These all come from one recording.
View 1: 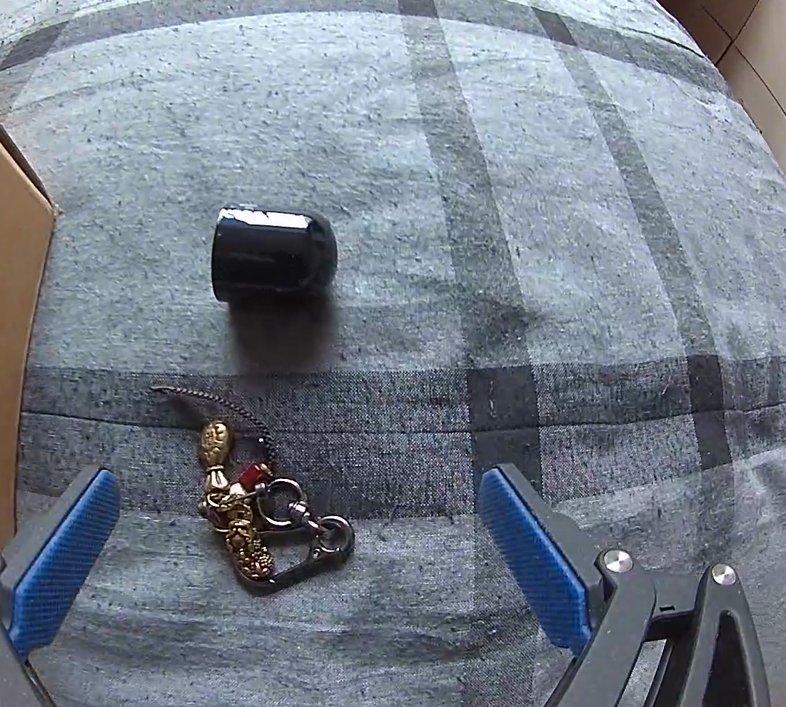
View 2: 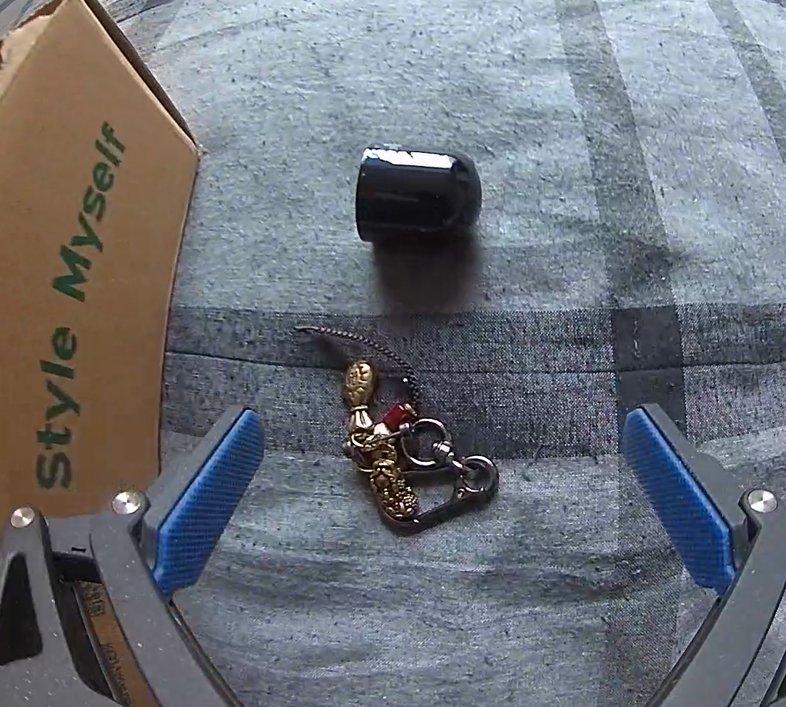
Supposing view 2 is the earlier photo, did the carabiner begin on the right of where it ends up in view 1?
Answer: Yes
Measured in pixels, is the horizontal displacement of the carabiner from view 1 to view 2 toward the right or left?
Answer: Right
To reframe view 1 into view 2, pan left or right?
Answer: Left
